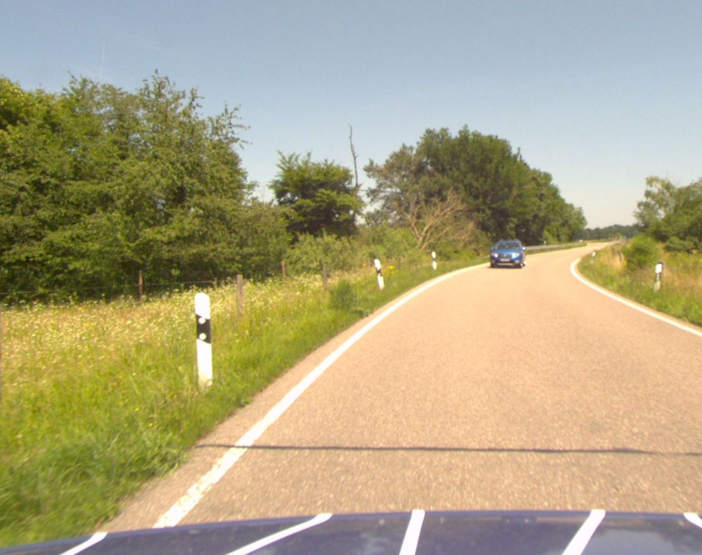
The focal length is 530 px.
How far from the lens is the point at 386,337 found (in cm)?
889

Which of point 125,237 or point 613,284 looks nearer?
point 613,284

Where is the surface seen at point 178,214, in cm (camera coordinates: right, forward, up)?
(-763, 2560, 295)

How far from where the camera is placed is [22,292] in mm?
21968

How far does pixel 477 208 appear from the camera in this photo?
46304mm

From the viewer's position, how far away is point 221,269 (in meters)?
25.6

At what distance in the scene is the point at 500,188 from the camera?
46.9 meters

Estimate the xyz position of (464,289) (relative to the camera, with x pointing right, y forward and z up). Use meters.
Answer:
(3.41, 15.13, -0.35)

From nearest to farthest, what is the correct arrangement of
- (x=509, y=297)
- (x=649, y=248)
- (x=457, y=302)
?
(x=457, y=302) → (x=509, y=297) → (x=649, y=248)

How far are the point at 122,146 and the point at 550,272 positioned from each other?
20.1 metres

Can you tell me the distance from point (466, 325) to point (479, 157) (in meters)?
40.8

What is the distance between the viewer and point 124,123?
27.7 metres

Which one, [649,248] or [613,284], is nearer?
[613,284]

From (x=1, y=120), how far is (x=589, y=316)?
74.7 feet

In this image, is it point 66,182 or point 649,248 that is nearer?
point 649,248

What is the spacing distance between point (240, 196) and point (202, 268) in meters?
4.22

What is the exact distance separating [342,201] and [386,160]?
2241cm

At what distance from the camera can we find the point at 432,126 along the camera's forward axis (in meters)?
54.2

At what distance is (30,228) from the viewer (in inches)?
887

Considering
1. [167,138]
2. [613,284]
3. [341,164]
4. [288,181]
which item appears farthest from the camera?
[288,181]

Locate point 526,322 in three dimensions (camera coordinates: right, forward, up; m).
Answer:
(3.33, 9.57, -0.84)

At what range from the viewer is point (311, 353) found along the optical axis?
24.1 feet

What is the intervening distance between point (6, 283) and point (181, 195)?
25.3ft
